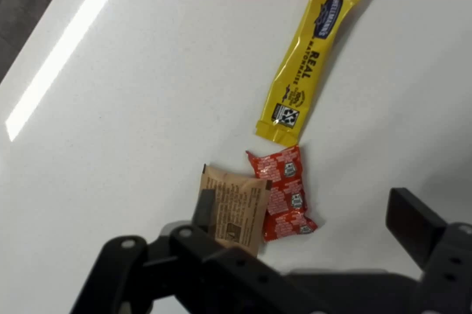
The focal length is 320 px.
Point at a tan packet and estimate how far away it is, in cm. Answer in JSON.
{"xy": [241, 205], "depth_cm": 21.7}
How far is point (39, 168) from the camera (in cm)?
23.7
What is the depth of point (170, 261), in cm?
11.2
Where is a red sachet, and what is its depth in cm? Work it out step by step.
Location: (286, 198)
Edges: (274, 153), (291, 235)
Span in the image = sqrt((291 - 274)^2 + (235 - 153)^2) = 84 px
Physical span ≈ 5.9 cm
Distance = focal length * physical span / span in the image = 320 * 5.9 / 84 = 22.5 cm
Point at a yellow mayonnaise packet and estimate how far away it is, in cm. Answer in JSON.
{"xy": [304, 73], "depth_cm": 19.4}
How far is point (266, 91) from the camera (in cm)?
20.8
